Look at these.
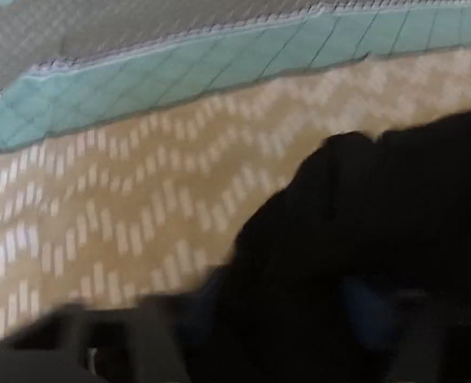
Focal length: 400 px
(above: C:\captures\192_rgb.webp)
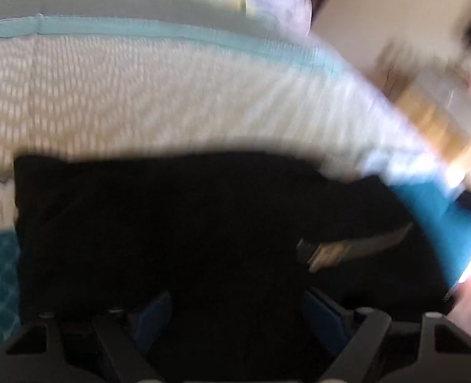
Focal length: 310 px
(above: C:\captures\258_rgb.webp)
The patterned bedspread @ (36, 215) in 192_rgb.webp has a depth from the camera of 20 centimeters.
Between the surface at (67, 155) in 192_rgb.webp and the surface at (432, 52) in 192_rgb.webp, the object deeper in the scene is the surface at (432, 52) in 192_rgb.webp.
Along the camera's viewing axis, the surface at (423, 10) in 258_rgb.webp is 140 centimeters out.
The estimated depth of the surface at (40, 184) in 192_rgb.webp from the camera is 22 centimeters.
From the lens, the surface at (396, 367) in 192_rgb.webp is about 6 centimeters away.
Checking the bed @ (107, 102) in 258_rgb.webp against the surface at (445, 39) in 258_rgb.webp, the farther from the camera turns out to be the surface at (445, 39) in 258_rgb.webp.
